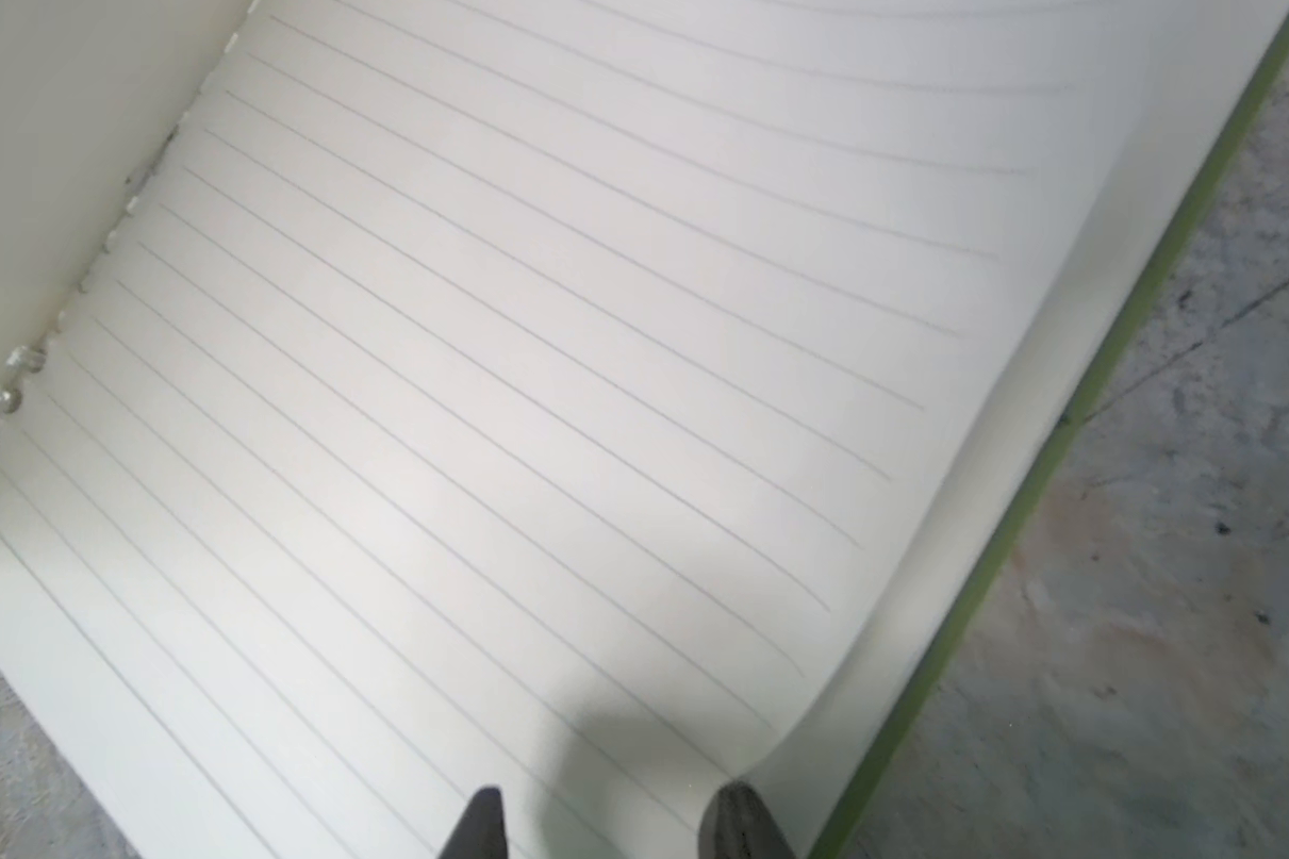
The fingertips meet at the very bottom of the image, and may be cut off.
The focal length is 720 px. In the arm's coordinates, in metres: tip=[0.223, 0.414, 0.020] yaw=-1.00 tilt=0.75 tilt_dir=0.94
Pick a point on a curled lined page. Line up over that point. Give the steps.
Curled lined page: at (459, 477)
Going straight down, the gripper lands at: (629, 811)
Error right in the picture ~ -0.028 m
Error up in the picture ~ 0.047 m
Picture right, in the arm's axes = (cos(yaw), sin(yaw)) = (cos(-1.00), sin(-1.00)) = (0.540, -0.841)
Picture up, in the arm's axes = (-sin(yaw), cos(yaw)) = (0.841, 0.540)
Move = error right * picture right + error up * picture up = -0.028 * (0.540, -0.841) + 0.047 * (0.841, 0.540) = (0.024, 0.049) m
New position = tip + move = (0.223, 0.414) + (0.024, 0.049) = (0.247, 0.463) m
Distance to move = sqrt(0.024**2 + 0.049**2) = 0.055 m
Lined up to begin with (within 0.02 m)? 0.055 >= 0.02, so no
